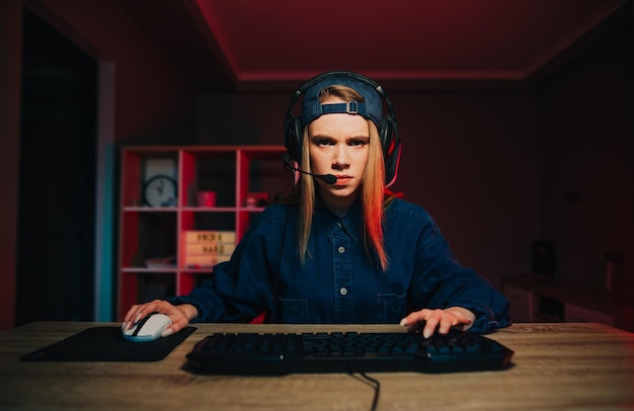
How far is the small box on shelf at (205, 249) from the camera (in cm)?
287.3
